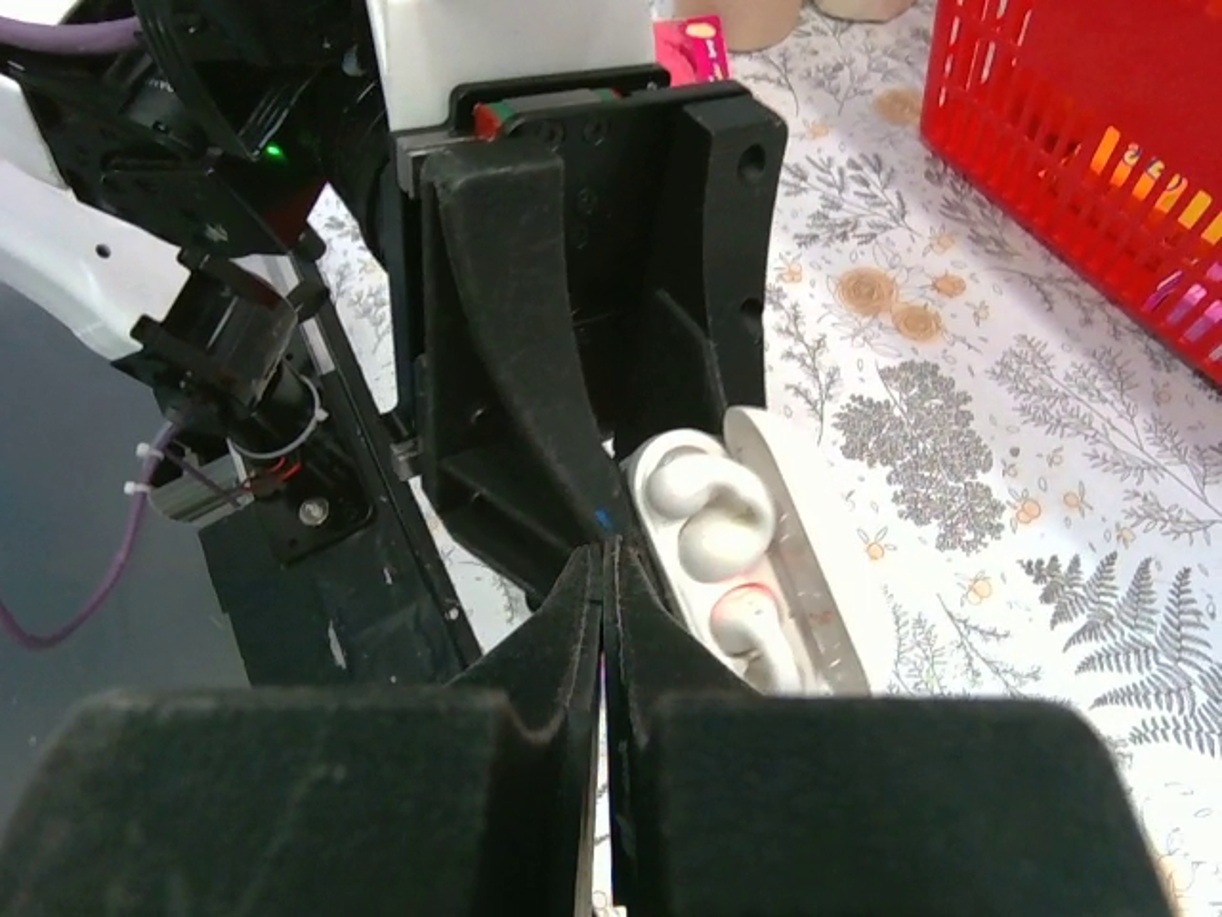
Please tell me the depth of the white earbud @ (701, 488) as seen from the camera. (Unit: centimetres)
14.9 centimetres
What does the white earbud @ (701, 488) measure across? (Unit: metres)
0.018 metres
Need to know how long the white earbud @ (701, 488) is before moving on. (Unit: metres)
0.026 metres
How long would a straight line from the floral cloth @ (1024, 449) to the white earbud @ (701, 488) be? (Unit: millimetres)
384 millimetres
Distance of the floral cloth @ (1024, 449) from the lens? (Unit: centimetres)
45.4 centimetres
